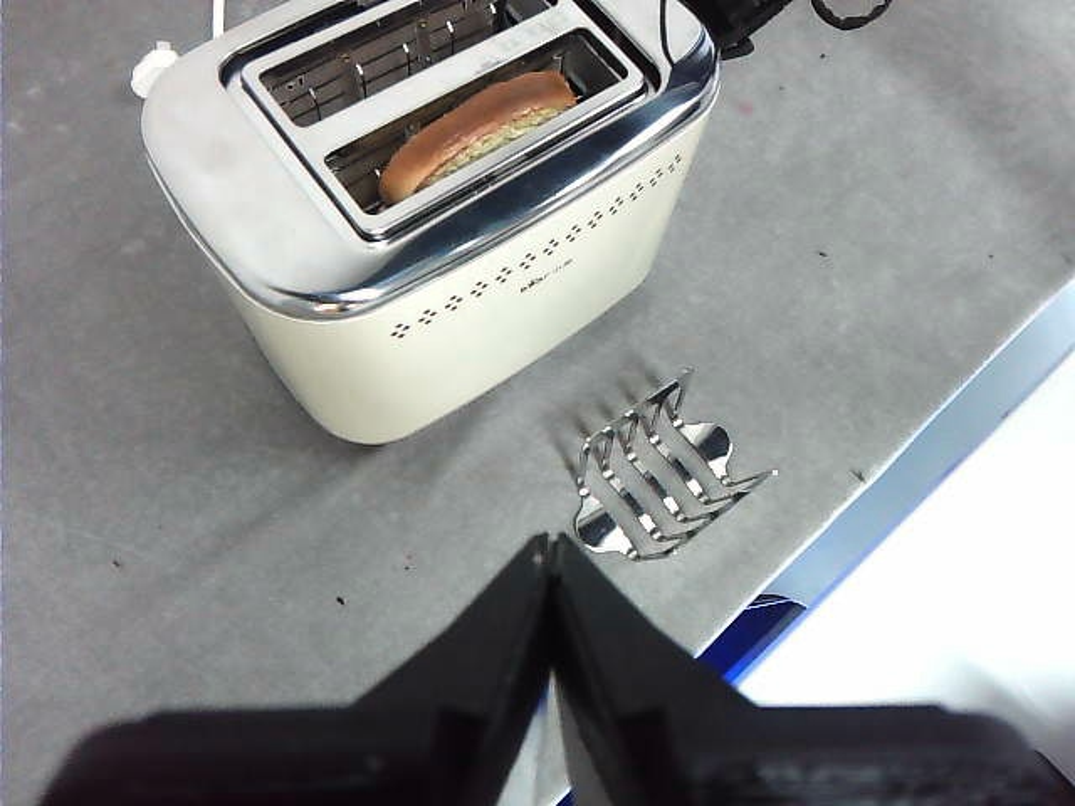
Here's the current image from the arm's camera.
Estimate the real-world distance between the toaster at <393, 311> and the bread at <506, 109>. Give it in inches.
around 3.9 inches
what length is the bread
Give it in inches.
around 3.6 inches
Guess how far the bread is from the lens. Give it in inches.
around 12.6 inches
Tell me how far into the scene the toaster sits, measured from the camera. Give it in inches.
around 12.1 inches
